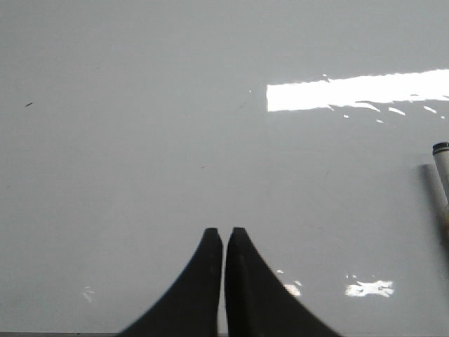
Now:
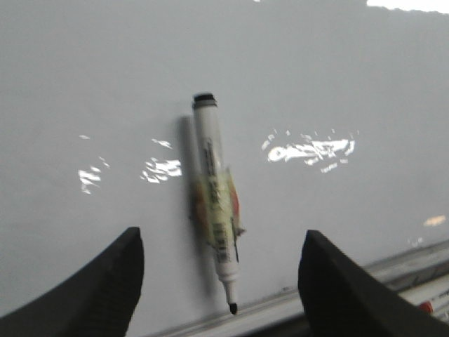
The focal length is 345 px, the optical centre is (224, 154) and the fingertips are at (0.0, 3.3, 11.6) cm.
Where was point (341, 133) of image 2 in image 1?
out of view
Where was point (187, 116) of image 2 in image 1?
[426, 164]
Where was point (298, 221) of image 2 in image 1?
out of view
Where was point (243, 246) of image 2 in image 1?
out of view
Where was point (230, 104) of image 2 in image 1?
out of view
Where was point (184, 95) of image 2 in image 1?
[422, 149]
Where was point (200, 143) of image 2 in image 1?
[445, 179]
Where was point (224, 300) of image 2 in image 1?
out of view
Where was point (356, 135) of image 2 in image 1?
out of view
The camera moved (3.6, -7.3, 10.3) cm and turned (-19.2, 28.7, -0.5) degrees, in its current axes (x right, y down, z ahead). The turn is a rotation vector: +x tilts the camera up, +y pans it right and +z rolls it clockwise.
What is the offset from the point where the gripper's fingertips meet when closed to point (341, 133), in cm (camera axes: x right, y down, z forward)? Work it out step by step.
In image 1: out of view, so can't triangulate
Depth by eye ≈ 27.6 cm
Right of the camera = (x − centre x) × depth ÷ focal length = (341 − 224) × 27.6 ÷ 345 = 9.4 cm
Down from the camera = (y − centre y) × depth ÷ focal length = (133 − 154) × 27.6 ÷ 345 = -1.7 cm
Offset = (right, down, depth) − fingertips = (9.4, -1.7, 27.6) − (0.0, 3.3, 11.6) = (9.4, -5.0, 16.0) cm
Is that point where the fingertips would close? no
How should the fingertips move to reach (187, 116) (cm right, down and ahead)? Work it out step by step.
In image 1: (426, 164)
Lens distortion: small
Without the rotation = (426, 164) rotated by (19.2, -28.7, 0.5) degrees = (237, 51)
Parallax in y = 51 − 116 = -65 px
Pixels from centre = 51 − 154 = -103 px
Depth = (focal length × move down − pixels from centre × move ahead) ÷ parallax = (345 × (-7.3) − (-103) × 10.3) ÷ (-65) = (-2518.5 − (-1060.9)) ÷ (-65) = -1457.6 ÷ (-65) = 22.4 cm
Right of the camera = (x − centre x) × depth ÷ focal length = (187 − 224) × 22.4 ÷ 345 = -2.4 cm
Down from the camera = (y − centre y) × depth ÷ focal length = (116 − 154) × 22.4 ÷ 345 = -2.5 cm
Offset = (right, down, depth) − fingertips = (-2.4, -2.5, 22.4) − (0.0, 3.3, 11.6) = (-2.4, -5.8, 10.8) cm
Is that point where the fingertips would close? no
